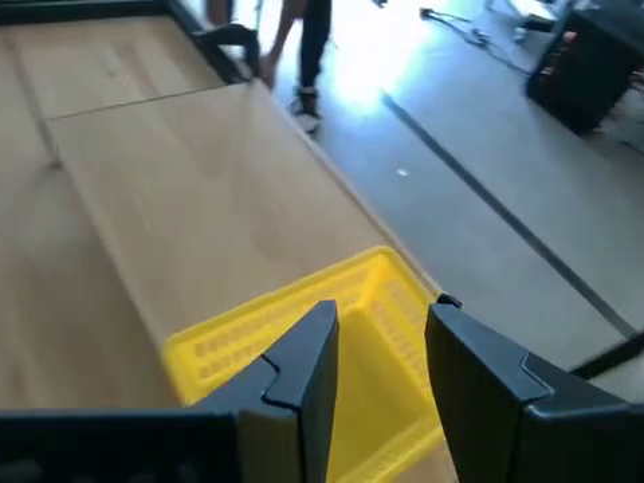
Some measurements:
How far off is the yellow basket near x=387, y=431 from whoever took this picture?
1: 0.13 meters 2: 0.27 meters
=> 2
The yellow basket is the target. How far do I shift sideways and vertically to align?
1: 0.02 meters to the right / 0.15 meters down 2: 0.02 meters to the right / 0.15 meters up
=> 1
